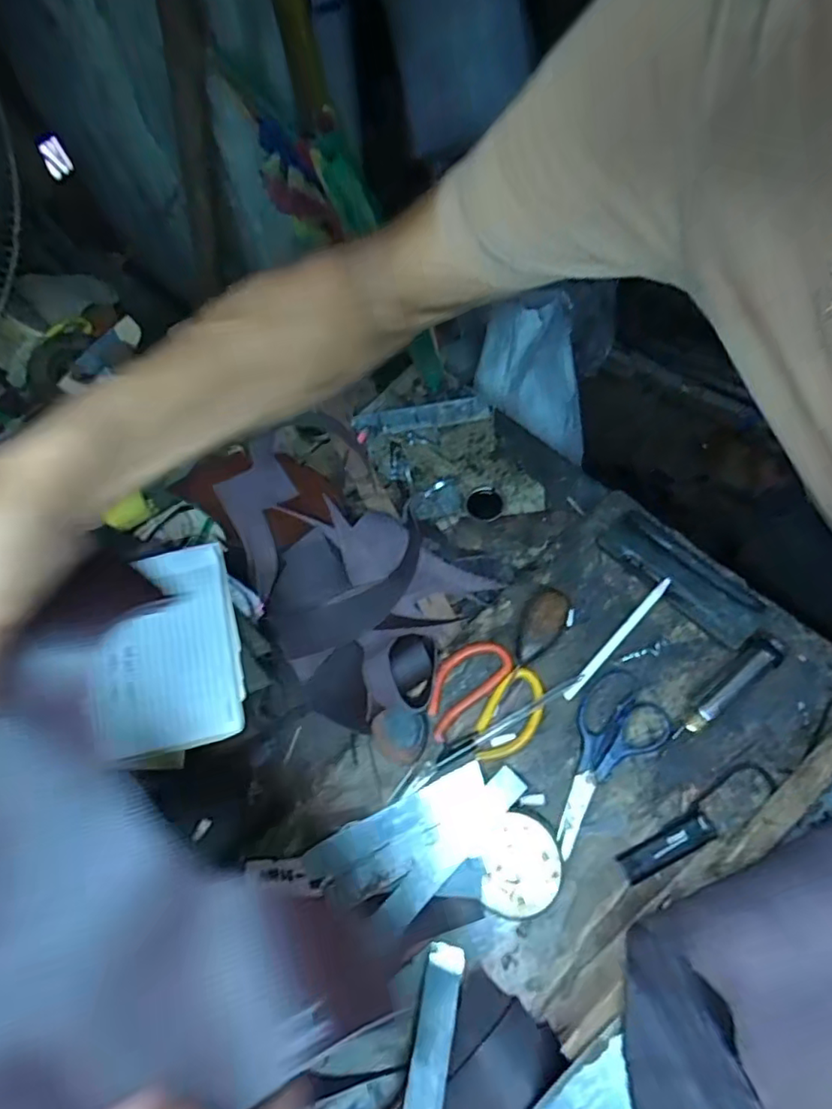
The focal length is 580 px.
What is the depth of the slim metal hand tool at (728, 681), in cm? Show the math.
Edge pixels: (674, 739), (773, 640)
True span across the line of sight ≈ 11.8 cm
Span in pixels = √((773 − 674)² + (739 − 640)²) = 140 px
Depth = focal length × true span / span in pixels = 580 × 11.8 / 140 = 48.9 cm
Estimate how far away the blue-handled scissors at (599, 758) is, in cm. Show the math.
Edge pixels: (664, 710), (556, 841)
True span across the line of sight ≈ 14.6 cm
Span in pixels = √((664 − 556)² + (841 − 710)²) = 170 px
Depth = focal length × true span / span in pixels = 580 × 14.6 / 170 = 49.8 cm
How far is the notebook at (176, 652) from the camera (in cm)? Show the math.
Edge pixels: (166, 552), (166, 754)
True span across the line of sight ≈ 15.5 cm
Span in pixels = 754 − 552 = 202 px
Depth = focal length × true span / span in pixels = 580 × 15.5 / 202 = 44.5 cm
